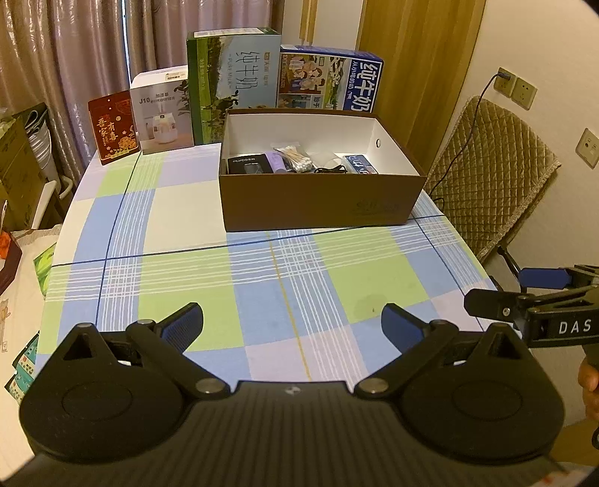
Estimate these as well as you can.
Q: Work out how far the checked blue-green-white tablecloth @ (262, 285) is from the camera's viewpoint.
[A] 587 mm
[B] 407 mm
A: [B] 407 mm
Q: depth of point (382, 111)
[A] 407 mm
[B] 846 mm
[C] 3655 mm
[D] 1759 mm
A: [B] 846 mm
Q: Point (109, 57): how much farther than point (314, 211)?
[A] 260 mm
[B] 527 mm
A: [B] 527 mm
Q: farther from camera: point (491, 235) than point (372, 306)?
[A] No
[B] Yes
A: [B] Yes
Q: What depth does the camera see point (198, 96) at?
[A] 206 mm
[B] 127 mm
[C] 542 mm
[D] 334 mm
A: [C] 542 mm
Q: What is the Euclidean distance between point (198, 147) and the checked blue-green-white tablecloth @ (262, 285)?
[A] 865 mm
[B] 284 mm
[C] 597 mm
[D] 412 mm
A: [D] 412 mm
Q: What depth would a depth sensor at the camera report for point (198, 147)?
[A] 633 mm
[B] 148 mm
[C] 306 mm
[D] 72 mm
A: [A] 633 mm
